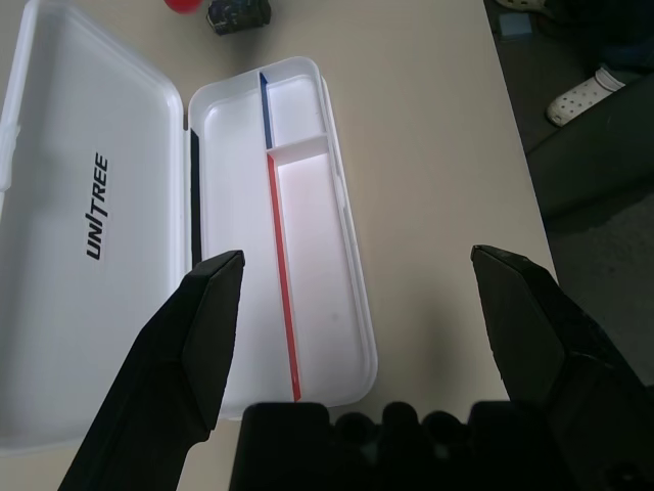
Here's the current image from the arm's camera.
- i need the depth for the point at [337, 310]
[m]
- about 0.195 metres
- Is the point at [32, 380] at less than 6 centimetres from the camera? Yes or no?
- no
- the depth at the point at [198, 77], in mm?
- about 277 millimetres
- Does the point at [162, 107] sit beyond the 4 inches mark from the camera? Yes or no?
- yes
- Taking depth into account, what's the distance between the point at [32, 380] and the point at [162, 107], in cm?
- about 16.5 centimetres
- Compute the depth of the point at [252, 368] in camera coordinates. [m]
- about 0.193 metres
